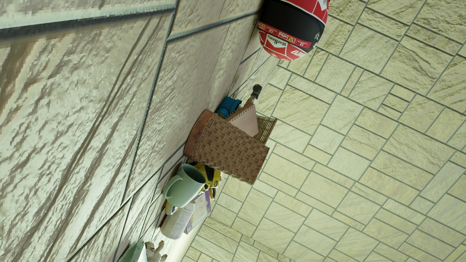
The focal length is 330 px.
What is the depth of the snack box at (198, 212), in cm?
127.7
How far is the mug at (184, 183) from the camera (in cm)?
92.7
